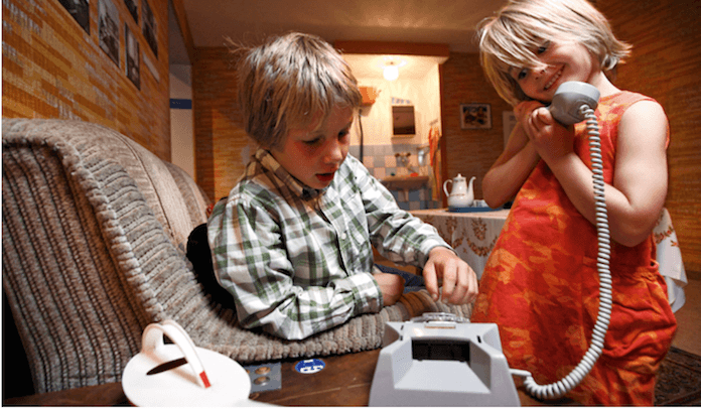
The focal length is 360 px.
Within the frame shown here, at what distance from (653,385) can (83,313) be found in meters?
0.91

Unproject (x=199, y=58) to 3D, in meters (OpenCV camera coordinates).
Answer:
(-1.86, -1.80, 4.50)

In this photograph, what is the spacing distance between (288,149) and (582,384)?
65 centimetres

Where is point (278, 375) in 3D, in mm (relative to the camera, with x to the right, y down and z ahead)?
(-101, 239, 509)

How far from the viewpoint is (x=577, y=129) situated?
663 mm

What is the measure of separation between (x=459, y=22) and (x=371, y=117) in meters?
1.53

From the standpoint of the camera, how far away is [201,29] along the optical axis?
160 inches

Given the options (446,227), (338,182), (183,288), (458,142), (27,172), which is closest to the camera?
(27,172)

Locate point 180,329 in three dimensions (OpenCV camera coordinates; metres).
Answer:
(-0.21, 0.15, 0.45)

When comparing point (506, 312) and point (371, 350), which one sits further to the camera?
point (506, 312)

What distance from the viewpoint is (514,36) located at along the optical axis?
68 centimetres

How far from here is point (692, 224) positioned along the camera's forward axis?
2959mm

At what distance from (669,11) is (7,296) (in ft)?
14.2

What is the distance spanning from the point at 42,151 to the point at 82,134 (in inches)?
2.5

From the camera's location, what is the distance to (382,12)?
3.87 m

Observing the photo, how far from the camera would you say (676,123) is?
3008 millimetres

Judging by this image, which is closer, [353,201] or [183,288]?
[183,288]

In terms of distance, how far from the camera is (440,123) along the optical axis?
15.5 feet

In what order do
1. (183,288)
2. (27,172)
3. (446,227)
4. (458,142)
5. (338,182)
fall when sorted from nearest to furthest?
1. (27,172)
2. (183,288)
3. (338,182)
4. (446,227)
5. (458,142)

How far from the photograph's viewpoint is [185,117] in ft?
14.1

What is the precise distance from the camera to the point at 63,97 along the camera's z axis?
1.00m

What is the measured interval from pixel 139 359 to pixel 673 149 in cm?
402

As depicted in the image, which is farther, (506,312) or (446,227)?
(446,227)
